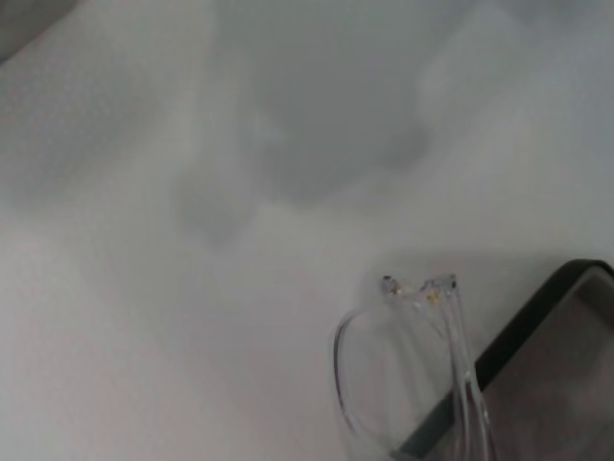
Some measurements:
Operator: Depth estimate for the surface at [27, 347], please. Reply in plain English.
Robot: Estimated at 8.1 in.
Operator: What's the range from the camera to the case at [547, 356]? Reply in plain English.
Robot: Looks like 9.2 in.
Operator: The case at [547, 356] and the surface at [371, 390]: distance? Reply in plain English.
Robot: roughly 2.8 in
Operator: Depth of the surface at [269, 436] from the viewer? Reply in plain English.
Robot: Roughly 8.7 in.
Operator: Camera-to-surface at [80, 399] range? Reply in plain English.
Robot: Approximately 8.2 in.
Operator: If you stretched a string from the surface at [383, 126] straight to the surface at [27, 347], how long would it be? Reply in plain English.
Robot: It's about 6.0 in.
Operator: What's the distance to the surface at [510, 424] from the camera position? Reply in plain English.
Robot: Maybe 9.1 in.
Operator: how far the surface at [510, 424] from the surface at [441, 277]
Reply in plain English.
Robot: Approximately 2.5 in.
